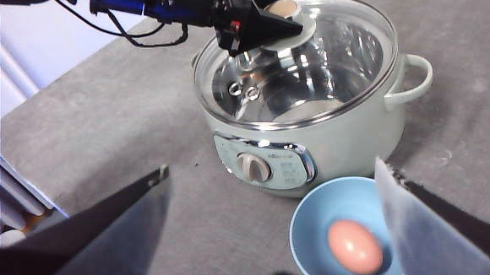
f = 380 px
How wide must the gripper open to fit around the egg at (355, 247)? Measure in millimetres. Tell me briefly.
The estimated width of the egg at (355, 247) is 40 mm.
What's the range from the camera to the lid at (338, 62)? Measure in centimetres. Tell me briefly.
In camera coordinates, the lid at (338, 62) has a depth of 51.7 cm.
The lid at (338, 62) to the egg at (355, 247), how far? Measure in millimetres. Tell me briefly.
Between the lid at (338, 62) and the egg at (355, 247), the distance is 249 mm.
